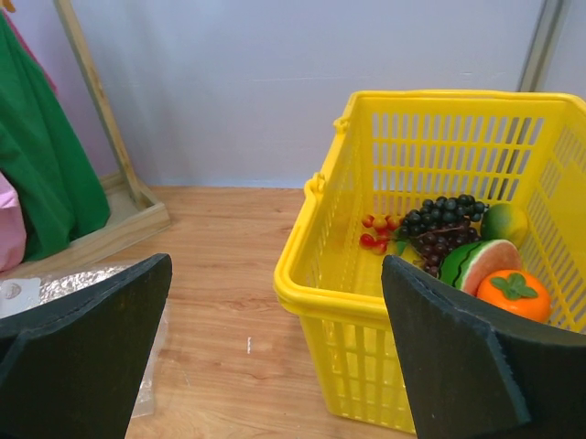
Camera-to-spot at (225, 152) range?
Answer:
approx. 31.8 in
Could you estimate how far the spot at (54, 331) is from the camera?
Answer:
approx. 3.0 in
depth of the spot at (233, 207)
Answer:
approx. 30.2 in
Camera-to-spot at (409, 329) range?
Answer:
approx. 4.6 in
